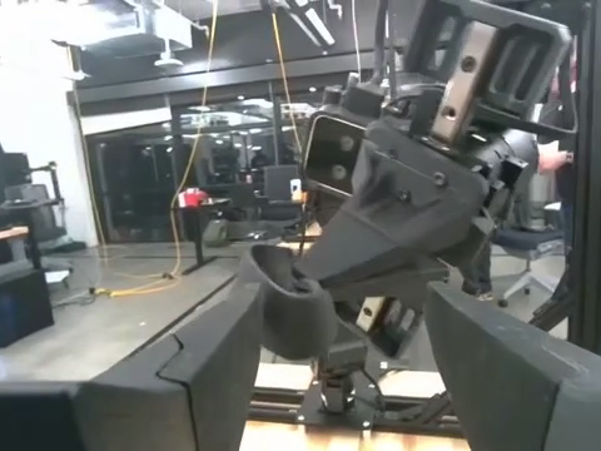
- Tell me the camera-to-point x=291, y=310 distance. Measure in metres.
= 0.13
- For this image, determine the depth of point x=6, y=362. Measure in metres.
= 2.72
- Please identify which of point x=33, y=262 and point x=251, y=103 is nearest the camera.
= point x=33, y=262
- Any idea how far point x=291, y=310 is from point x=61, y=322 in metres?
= 3.82
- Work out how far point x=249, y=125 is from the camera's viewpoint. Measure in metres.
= 4.66
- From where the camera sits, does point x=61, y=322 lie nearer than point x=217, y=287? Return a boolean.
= True
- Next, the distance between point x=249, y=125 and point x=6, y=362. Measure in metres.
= 3.14
